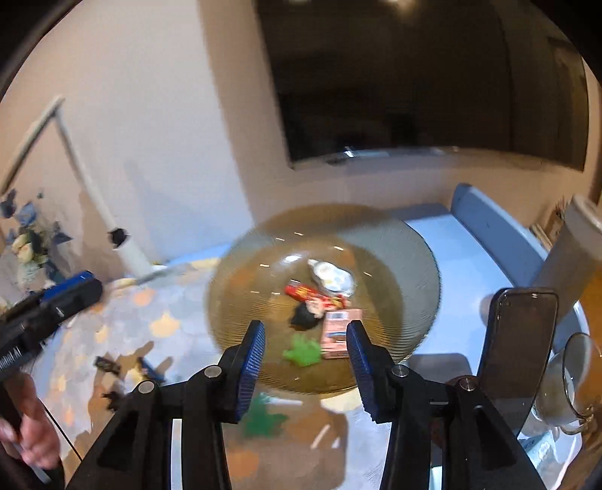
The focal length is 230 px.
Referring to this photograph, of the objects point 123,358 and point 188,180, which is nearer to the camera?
point 123,358

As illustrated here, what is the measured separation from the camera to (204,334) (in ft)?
0.98

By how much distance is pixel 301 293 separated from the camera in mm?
310

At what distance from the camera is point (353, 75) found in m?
0.20

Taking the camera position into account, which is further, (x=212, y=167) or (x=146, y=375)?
(x=212, y=167)

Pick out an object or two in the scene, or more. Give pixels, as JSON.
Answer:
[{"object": "glass dish", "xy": [414, 241]}]

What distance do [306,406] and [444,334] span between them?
18.8cm

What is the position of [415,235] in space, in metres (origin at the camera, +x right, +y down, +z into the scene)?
(0.138, -0.039, 0.263)

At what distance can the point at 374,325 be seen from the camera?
0.872 feet

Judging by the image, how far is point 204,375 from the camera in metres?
0.07

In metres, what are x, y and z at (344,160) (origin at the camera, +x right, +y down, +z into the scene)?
(0.052, -0.136, 0.272)

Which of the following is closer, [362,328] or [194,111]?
[362,328]

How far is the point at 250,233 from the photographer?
0.33 metres

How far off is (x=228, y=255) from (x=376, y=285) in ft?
0.67

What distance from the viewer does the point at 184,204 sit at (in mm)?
386

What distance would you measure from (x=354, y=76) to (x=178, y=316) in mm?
418

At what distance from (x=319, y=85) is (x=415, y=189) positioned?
1.021 feet

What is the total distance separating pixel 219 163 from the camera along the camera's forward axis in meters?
0.35
